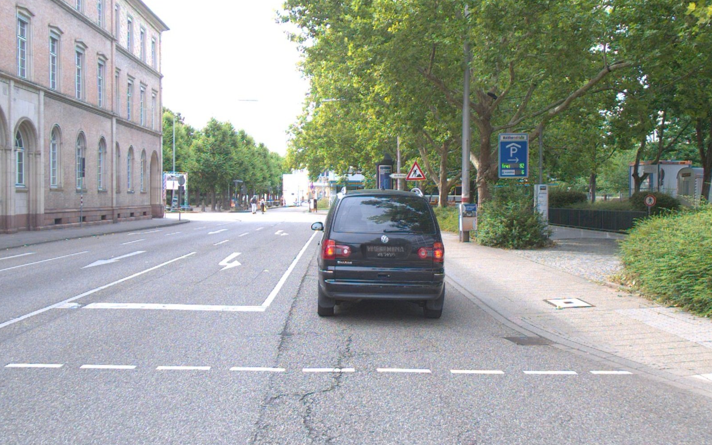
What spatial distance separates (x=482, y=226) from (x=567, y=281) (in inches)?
470

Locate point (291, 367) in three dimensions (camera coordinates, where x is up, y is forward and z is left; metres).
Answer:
(-1.36, 7.18, 0.63)

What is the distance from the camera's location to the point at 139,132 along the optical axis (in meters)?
48.1

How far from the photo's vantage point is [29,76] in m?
30.5

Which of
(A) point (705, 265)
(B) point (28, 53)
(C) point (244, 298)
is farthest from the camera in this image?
(B) point (28, 53)

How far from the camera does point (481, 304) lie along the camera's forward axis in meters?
11.6

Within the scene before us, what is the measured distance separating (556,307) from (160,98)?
1860 inches

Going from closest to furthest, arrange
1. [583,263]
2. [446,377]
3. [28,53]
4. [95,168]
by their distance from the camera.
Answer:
[446,377]
[583,263]
[28,53]
[95,168]

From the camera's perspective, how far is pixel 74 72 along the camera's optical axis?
35.5 m

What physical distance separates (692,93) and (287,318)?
23.5 m

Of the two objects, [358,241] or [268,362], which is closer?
[268,362]

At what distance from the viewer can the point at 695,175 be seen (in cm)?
3697

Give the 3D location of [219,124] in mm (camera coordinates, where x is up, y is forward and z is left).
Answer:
(10211, 78736, 14879)

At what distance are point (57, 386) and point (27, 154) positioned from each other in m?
27.6

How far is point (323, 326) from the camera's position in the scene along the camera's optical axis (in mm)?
9379

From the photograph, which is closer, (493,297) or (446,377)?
(446,377)

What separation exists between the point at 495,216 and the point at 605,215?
1012 centimetres

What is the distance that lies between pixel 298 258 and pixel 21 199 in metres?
16.7

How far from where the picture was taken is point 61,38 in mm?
33853

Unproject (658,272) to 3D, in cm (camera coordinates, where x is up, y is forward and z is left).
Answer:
(-71, 1077, -452)

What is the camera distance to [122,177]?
146 ft

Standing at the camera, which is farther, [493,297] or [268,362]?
[493,297]

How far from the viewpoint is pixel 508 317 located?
1055 centimetres
